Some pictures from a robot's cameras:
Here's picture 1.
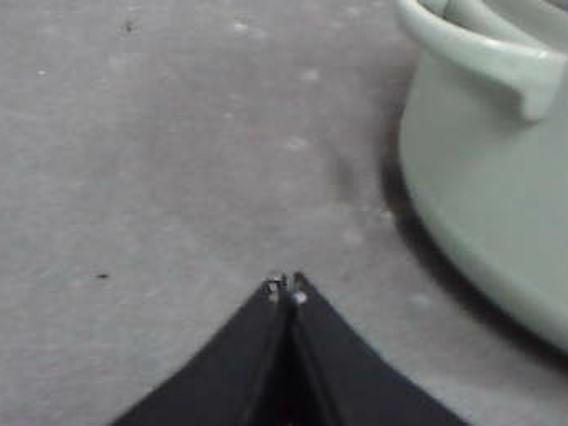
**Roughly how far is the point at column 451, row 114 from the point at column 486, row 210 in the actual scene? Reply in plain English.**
Roughly 3.8 cm.

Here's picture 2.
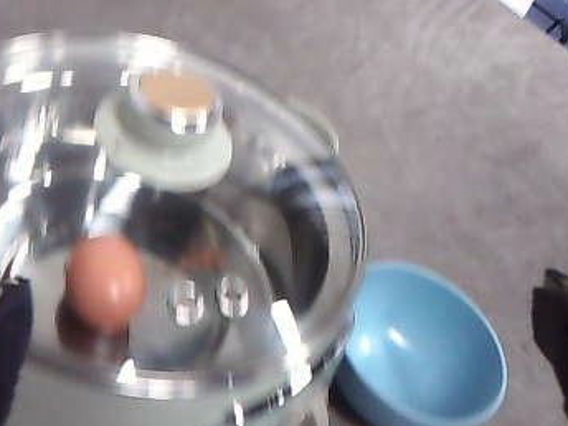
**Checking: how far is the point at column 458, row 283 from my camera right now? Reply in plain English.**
Looks like 62.2 cm.

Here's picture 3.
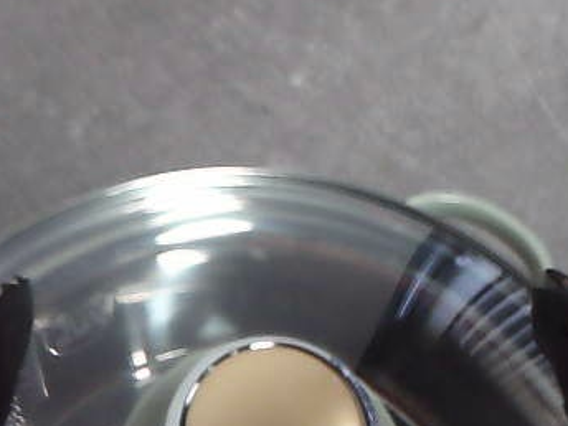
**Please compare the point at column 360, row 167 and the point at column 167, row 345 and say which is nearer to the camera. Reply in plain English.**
the point at column 167, row 345

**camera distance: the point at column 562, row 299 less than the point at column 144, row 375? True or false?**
True

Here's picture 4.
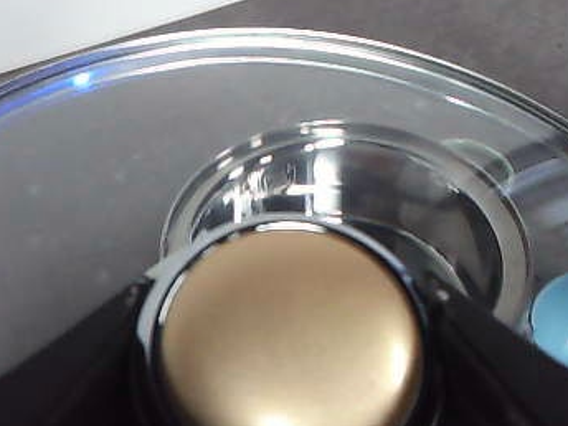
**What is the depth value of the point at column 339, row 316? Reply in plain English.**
The camera is 10.6 cm from the point at column 339, row 316.

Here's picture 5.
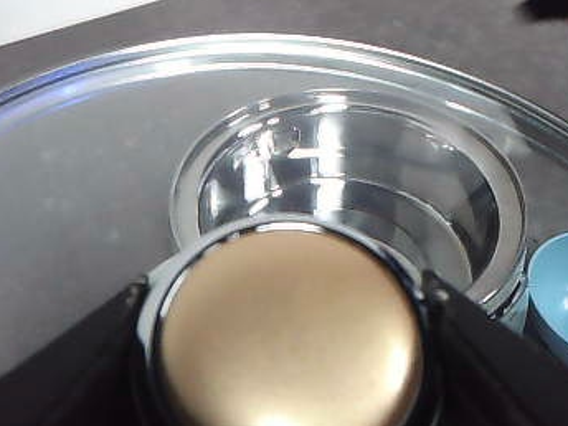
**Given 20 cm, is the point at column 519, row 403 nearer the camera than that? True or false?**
True

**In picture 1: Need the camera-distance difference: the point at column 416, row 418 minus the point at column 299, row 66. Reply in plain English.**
I'd say -39.7 cm.

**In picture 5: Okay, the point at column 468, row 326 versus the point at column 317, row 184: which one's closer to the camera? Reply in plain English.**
Looks like the point at column 468, row 326.

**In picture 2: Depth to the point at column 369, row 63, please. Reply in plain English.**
Roughly 82.8 cm from the viewpoint.

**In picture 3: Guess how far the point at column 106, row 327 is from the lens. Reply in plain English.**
Depth: 25.9 cm.

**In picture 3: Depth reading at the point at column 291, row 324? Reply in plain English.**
About 28.2 cm from the camera.

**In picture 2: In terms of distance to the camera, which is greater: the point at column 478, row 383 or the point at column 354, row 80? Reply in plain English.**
The point at column 354, row 80 sits farther back.

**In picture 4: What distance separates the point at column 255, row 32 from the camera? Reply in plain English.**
Looks like 23.3 cm.

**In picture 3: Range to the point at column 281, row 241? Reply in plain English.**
It's 27.8 cm away.

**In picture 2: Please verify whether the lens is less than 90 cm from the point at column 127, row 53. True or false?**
True

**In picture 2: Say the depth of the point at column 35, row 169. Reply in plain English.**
43.4 cm.

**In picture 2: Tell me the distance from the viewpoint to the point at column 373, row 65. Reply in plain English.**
82.7 cm, roughly.

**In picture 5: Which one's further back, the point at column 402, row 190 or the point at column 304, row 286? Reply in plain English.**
That would be the point at column 402, row 190.

